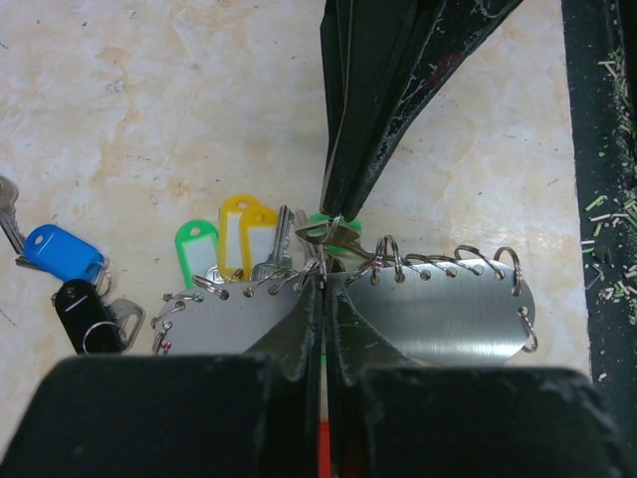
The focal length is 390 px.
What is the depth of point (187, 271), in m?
0.19
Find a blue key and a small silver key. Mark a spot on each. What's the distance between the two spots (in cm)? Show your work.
Blue key: at (52, 248), depth ≈ 20.4 cm
Small silver key: at (277, 256), depth ≈ 18.8 cm
Offset in the image plane ≈ 12.2 cm
Depth offset = 20.4 - 18.8 = 1.6 cm
Total distance = √(offset in the image plane² + depth offset²) = √(12.2² + 1.6²) = 12.3 cm
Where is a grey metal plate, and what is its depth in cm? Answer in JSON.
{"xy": [445, 321], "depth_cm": 14.5}
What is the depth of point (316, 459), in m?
0.07
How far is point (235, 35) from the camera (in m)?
0.25
